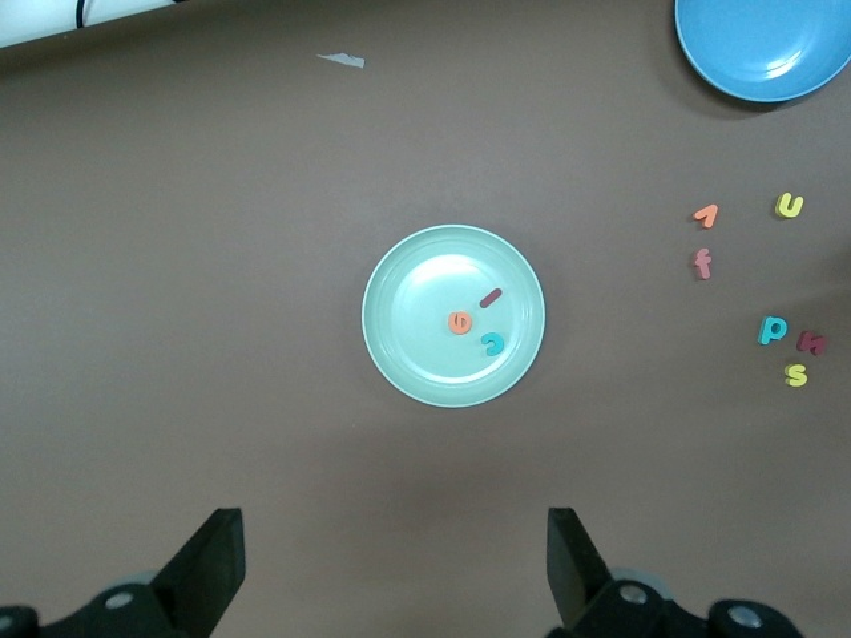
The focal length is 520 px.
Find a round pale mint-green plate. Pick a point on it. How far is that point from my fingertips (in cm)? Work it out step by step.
Where the fingertips would meet: pixel (397, 519), depth ≈ 16.4 cm
Round pale mint-green plate: pixel (439, 273), depth ≈ 57.1 cm
Forward = object depth - fingertip depth = 57.1 - 16.4 = 40.7 cm
Right of the fingertips ≈ 2.1 cm
Down from the fingertips ≈ -11.9 cm
Distance = sqrt(forward^2 + right^2 + down^2) = sqrt(40.7^2 + 2.1^2 + (-11.9)^2) = 42.5 cm
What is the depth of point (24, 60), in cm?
58.0
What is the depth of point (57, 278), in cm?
59.2
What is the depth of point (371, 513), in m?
0.595
